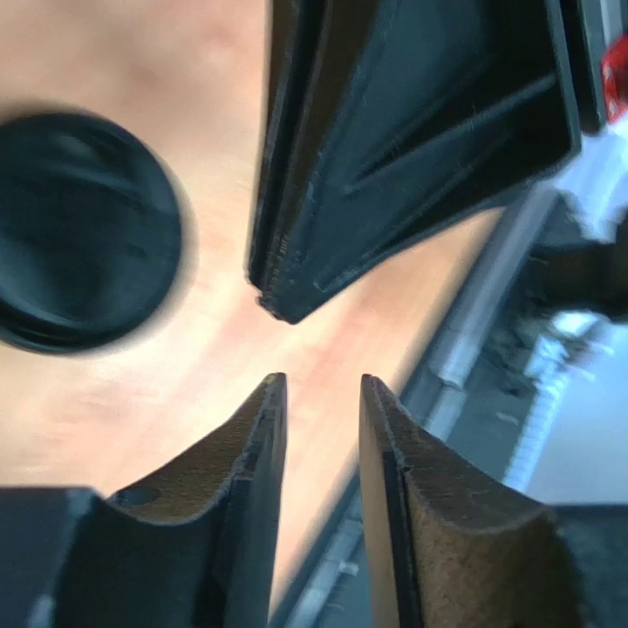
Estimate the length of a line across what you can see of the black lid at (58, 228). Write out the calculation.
Physical size ~ 8.3 cm
Edges: (58, 112), (58, 352)
Size in the image = 352 - 112 = 240 px
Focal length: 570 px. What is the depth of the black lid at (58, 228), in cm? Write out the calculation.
Depth = focal length * physical size / size in the image = 570 * 8.3 / 240 = 19.7 cm
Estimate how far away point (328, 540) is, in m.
0.377
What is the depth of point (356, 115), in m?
0.116
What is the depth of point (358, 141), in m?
0.121
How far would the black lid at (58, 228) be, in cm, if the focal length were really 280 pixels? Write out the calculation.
Depth = focal length * physical size / size in the image = 280 * 8.3 / 240 = 9.7 cm
